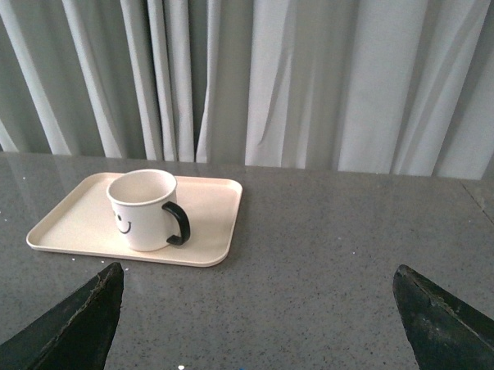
(1) Does the mug lie left or right of the jaws?
Solution: left
(2) How far forward along the gripper's pointing direction does the mug sit relative to the gripper's fingertips (cm)?
Solution: 27.4
